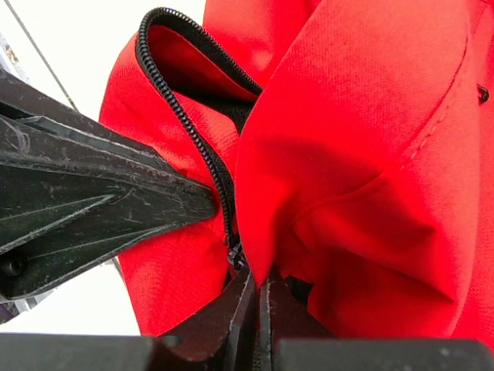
With the gripper as reference, the dark zipper sits to the left.
Laterally, the red fabric at (429, 209) lies away from the gripper tips by 5.3cm to the right.
Measured along the approach axis, the fingertips are short of the dark zipper by 6.4cm.
